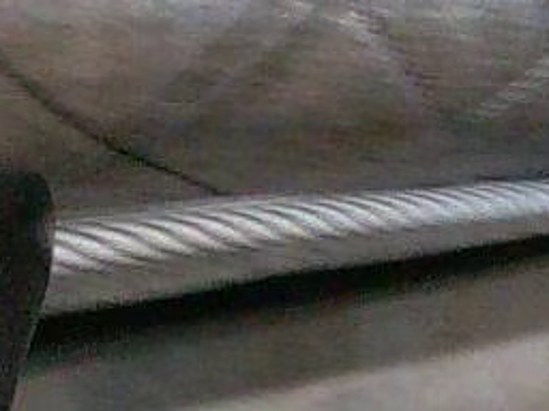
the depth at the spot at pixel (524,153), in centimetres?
about 20.3 cm
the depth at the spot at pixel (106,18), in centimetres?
about 12.2 cm
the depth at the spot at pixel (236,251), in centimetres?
about 19.5 cm
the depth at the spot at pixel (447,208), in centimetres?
about 21.2 cm
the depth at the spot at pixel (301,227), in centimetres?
about 19.8 cm
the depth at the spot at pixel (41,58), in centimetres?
about 12.2 cm
